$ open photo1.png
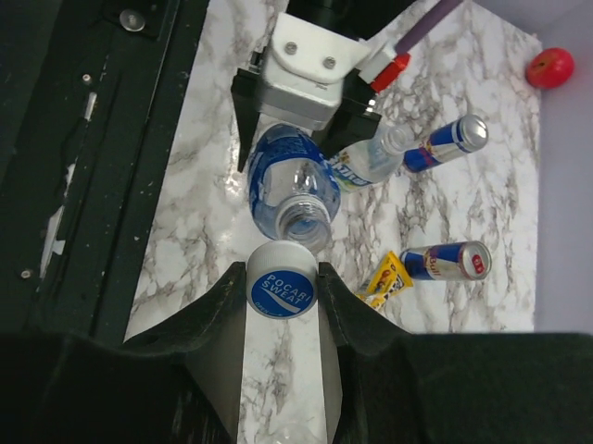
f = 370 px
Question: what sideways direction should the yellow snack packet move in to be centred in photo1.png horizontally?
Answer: left

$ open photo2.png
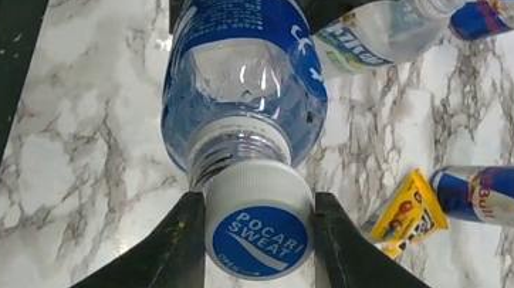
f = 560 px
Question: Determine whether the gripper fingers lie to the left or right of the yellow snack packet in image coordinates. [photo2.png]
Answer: left

